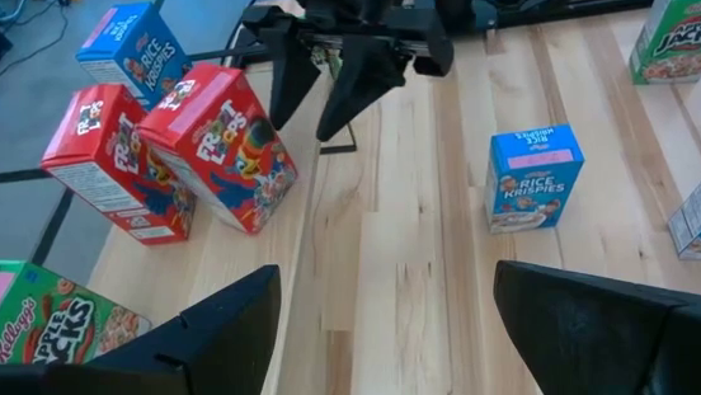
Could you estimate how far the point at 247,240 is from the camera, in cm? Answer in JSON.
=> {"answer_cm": 35.2}
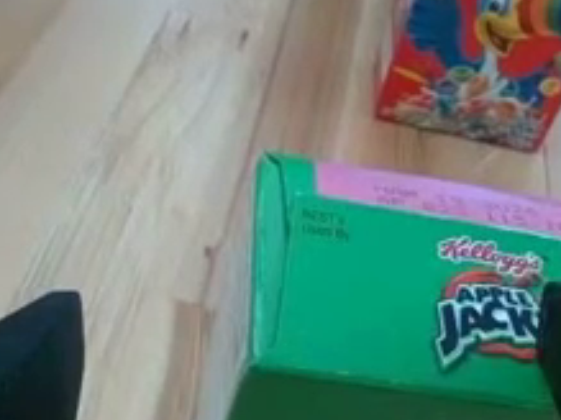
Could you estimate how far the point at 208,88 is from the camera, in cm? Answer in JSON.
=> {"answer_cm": 34.8}
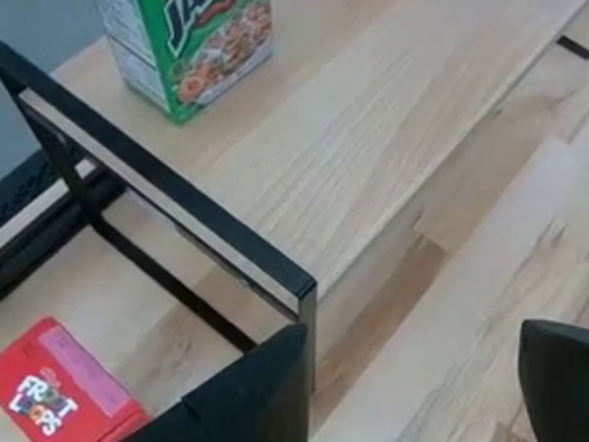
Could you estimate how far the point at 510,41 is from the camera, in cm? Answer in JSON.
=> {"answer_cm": 36.7}
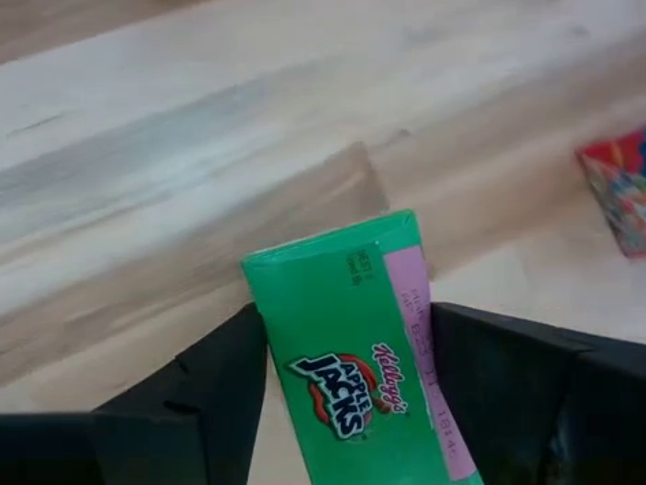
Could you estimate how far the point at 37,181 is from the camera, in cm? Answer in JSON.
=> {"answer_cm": 19.4}
